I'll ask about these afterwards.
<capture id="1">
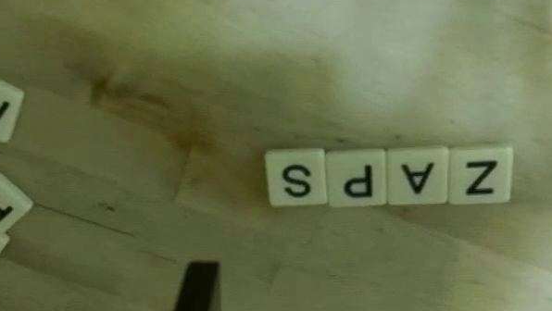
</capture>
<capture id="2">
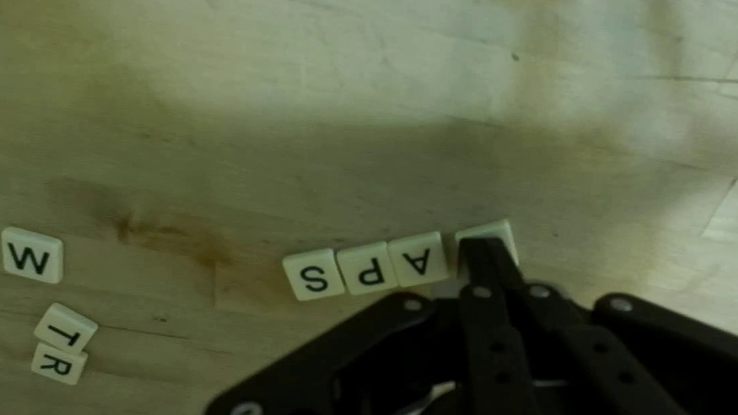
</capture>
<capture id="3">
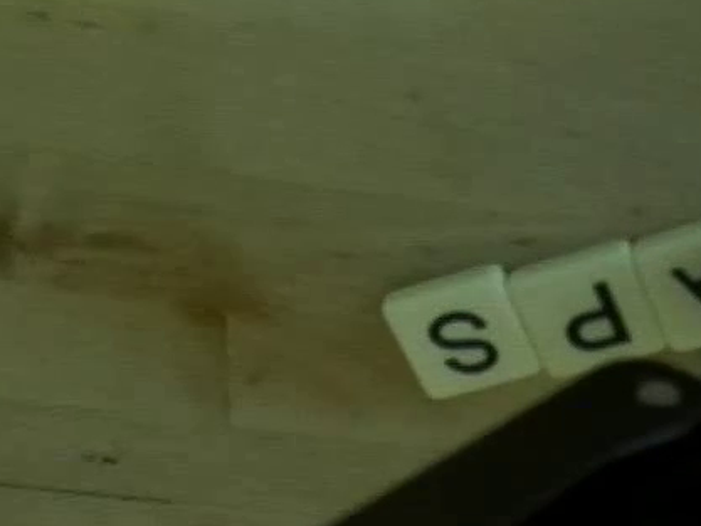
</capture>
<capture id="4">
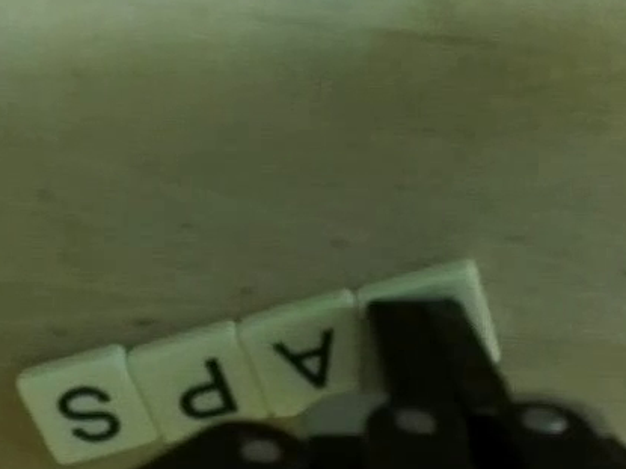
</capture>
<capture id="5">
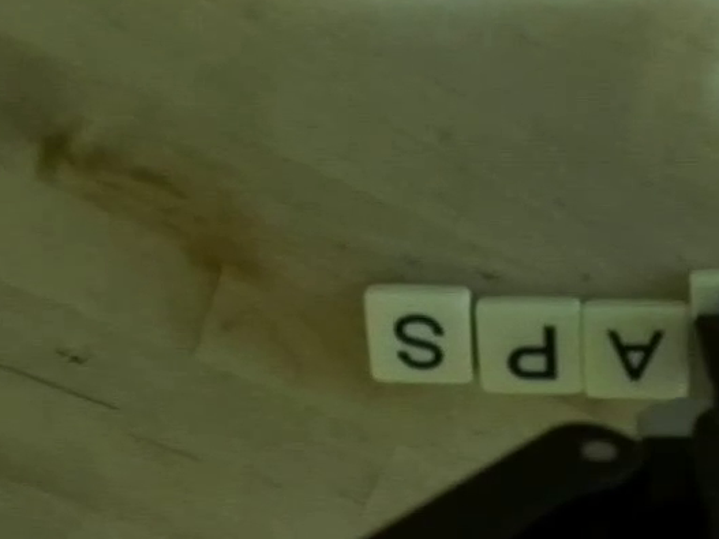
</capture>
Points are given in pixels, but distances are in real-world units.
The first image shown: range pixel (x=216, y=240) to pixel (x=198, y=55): 0.065 meters
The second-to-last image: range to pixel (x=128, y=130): 0.158 meters
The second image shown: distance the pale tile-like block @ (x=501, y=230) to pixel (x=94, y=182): 0.138 meters
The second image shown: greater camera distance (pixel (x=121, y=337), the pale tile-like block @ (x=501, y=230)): pixel (x=121, y=337)
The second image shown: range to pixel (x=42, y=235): 0.180 meters
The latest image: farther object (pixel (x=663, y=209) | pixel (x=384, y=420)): pixel (x=384, y=420)
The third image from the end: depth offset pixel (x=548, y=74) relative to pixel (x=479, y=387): -0.029 meters
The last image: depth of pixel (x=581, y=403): 0.183 meters
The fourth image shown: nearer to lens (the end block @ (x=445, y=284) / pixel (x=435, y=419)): pixel (x=435, y=419)
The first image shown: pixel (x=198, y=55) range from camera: 0.204 meters
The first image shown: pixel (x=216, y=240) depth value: 0.232 meters
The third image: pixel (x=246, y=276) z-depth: 0.188 meters
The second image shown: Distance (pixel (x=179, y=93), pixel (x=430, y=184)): 0.083 meters
